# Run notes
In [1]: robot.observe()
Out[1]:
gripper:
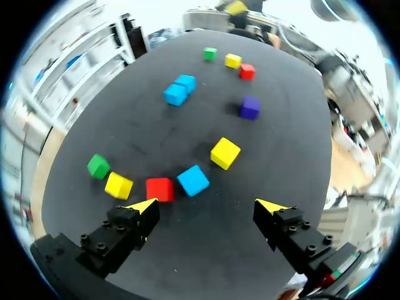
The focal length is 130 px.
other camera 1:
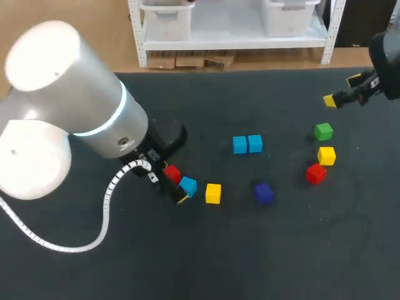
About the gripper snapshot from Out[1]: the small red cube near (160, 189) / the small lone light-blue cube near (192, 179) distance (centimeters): 4.5
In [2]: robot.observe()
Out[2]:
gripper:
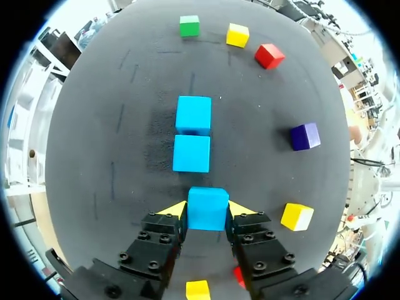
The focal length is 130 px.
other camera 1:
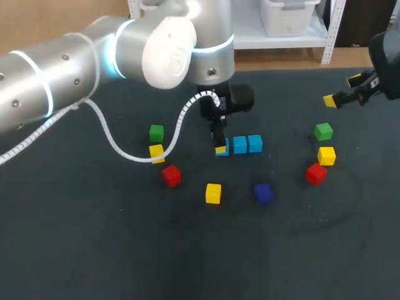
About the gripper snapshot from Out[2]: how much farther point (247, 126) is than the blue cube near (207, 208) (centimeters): 5.1
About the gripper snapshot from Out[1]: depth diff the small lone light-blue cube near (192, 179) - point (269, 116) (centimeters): -7.5
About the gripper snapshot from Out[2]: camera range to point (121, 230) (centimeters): 11.9
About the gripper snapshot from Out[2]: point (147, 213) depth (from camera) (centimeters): 12.6
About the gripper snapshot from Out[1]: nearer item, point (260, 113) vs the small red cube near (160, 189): small red cube near (160, 189)
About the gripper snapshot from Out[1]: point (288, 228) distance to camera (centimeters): 5.2
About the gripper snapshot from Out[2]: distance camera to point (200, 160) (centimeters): 10.8
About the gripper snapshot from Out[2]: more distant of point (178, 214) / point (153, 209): point (153, 209)
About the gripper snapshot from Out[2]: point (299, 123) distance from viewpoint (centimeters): 15.5
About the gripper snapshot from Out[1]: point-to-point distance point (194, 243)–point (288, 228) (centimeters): 14.9
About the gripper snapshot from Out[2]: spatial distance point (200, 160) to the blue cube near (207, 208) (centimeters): 3.9
